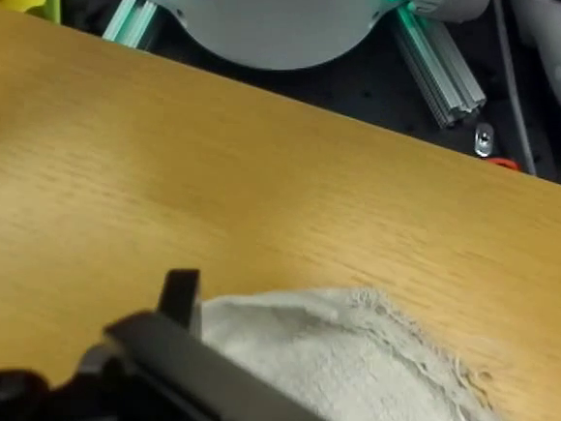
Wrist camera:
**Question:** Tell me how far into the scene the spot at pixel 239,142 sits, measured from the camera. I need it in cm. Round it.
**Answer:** Estimated at 34 centimetres.

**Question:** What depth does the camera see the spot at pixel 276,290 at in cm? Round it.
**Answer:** 31 centimetres or so.

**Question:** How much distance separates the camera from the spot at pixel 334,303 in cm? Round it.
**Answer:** I'd estimate 30 centimetres.

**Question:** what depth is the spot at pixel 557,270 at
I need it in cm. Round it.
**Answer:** About 32 centimetres from the camera.

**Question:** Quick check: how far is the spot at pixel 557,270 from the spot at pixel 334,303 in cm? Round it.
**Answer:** Around 10 centimetres, point to point.

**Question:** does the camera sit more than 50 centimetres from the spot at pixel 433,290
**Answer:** no

